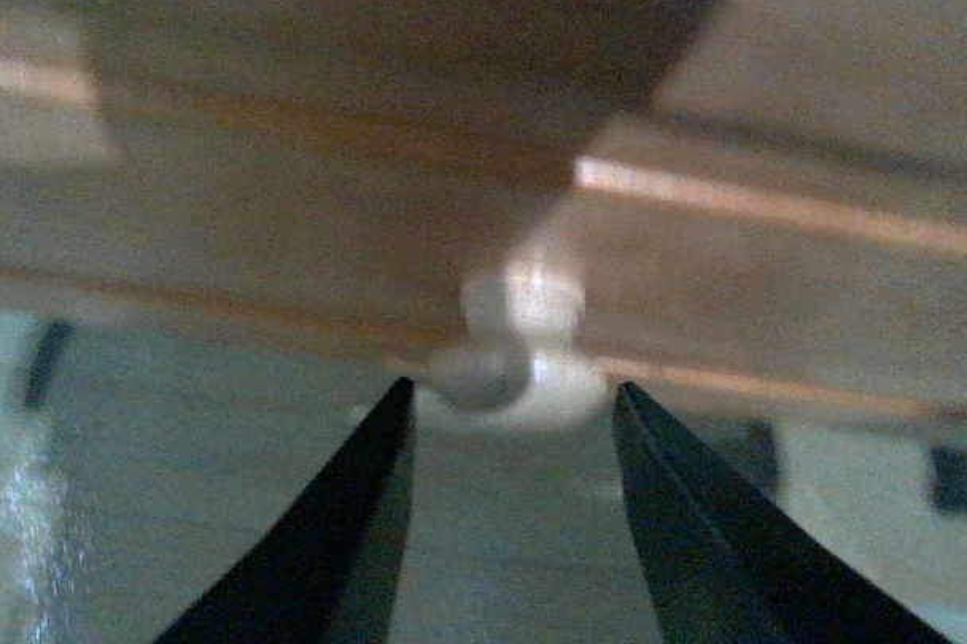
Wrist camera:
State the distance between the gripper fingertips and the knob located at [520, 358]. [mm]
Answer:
Around 13 mm.
